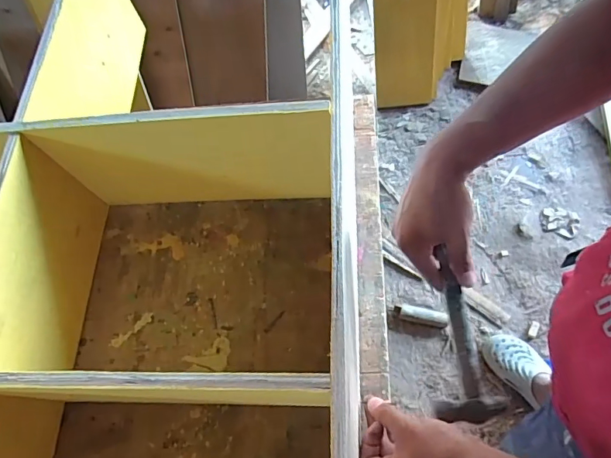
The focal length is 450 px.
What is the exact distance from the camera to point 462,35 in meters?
1.70

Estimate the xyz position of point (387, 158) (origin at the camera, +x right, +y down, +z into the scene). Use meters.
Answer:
(0.299, -0.255, 1.646)

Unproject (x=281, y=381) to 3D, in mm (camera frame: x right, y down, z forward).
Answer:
(-21, 130, 389)

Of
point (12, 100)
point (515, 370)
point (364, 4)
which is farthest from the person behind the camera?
point (364, 4)

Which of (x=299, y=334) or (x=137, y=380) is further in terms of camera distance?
(x=299, y=334)

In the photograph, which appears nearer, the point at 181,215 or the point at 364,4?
the point at 181,215

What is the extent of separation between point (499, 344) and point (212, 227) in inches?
40.40

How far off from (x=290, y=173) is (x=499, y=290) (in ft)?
3.52

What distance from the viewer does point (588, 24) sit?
40.6 centimetres

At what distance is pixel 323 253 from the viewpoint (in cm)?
64.9

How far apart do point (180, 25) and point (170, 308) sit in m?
1.10

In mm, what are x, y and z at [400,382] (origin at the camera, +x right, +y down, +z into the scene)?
(288, 465, 1368)

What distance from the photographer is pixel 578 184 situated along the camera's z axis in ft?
5.14

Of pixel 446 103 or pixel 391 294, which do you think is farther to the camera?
pixel 446 103

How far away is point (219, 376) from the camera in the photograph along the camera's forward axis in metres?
0.40

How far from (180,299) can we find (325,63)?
1.46m

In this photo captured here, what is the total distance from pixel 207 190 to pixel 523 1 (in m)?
1.75

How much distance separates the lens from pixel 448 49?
1.70 metres

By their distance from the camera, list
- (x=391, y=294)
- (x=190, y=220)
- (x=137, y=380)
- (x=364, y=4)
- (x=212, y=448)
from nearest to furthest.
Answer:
(x=137, y=380)
(x=212, y=448)
(x=190, y=220)
(x=391, y=294)
(x=364, y=4)

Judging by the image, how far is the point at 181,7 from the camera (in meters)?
1.40

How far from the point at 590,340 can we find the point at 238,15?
54.49 inches

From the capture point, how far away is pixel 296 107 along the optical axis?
49.9 centimetres

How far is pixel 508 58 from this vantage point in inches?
68.42
